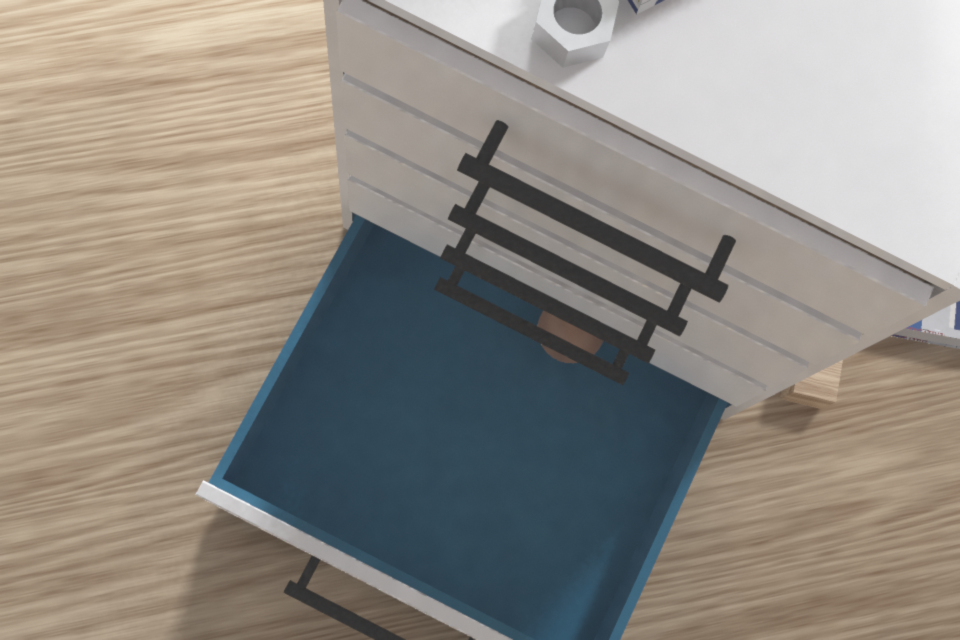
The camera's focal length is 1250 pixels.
The camera sees the spot at x=491, y=463 at a depth of 105 centimetres.
The z-distance from the camera to the nut at x=571, y=43 is 62 centimetres.
The spot at x=290, y=407 sits 104 centimetres from the camera.
The spot at x=241, y=456 is more remote from the camera than the spot at x=612, y=105 by 36 centimetres.
The distance separating the nut at x=571, y=43 and the spot at x=290, y=407 is roughly 51 centimetres.
The image puts the spot at x=341, y=455 at a depth of 104 centimetres.
Comparing the spot at x=760, y=355 with the spot at x=900, y=222, the object at greater depth is the spot at x=760, y=355.
